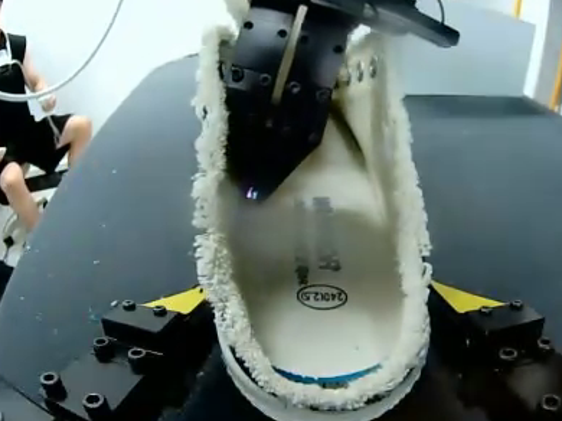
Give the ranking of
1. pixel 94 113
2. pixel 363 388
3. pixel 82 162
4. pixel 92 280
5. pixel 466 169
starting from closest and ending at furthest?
pixel 363 388 < pixel 92 280 < pixel 466 169 < pixel 82 162 < pixel 94 113

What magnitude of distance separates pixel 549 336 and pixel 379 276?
0.096 meters

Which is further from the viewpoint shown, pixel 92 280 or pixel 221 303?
pixel 92 280

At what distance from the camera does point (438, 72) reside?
1.101 ft

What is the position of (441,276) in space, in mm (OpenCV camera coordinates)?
(78, 34, 134)

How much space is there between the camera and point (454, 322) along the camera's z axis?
76 mm

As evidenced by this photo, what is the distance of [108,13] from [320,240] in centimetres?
170.4

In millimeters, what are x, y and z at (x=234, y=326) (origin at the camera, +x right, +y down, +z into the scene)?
(-14, 33, 82)

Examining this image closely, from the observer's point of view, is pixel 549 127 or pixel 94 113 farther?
pixel 94 113

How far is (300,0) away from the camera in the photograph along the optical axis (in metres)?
0.095

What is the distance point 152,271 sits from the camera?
0.483 feet

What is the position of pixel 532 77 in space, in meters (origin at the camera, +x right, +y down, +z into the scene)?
(1.705, -0.894, 1.410)

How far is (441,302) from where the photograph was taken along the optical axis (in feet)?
0.286

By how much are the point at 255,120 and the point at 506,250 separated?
0.154 meters

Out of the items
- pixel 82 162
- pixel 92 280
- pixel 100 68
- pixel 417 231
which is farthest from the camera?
pixel 100 68

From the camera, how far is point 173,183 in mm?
208

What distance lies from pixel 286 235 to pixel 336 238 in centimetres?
2.1

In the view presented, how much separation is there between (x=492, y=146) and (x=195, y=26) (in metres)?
1.473

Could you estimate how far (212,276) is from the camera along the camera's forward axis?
0.294ft

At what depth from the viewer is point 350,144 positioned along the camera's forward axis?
145 mm

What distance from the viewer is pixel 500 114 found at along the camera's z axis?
0.308 m

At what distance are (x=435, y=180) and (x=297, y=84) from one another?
5.50 inches

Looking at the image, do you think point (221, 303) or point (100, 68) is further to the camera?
point (100, 68)
